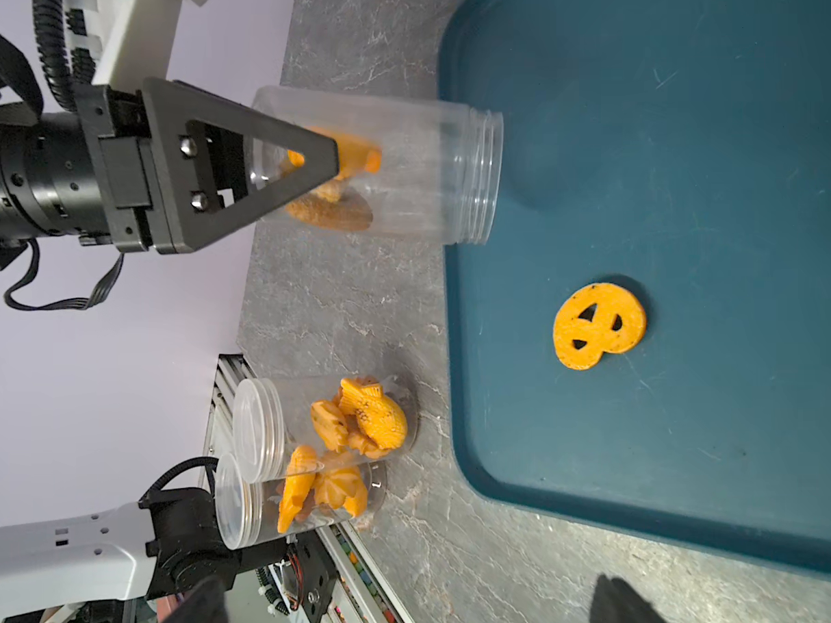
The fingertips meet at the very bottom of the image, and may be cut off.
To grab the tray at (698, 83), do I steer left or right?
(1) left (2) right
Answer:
(2) right
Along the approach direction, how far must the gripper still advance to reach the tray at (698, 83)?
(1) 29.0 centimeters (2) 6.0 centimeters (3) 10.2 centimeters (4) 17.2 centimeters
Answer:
(4) 17.2 centimeters
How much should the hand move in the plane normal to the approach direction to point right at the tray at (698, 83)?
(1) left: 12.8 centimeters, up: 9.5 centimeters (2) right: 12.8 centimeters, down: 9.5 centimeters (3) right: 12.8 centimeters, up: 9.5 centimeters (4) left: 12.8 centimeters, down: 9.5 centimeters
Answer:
(3) right: 12.8 centimeters, up: 9.5 centimeters
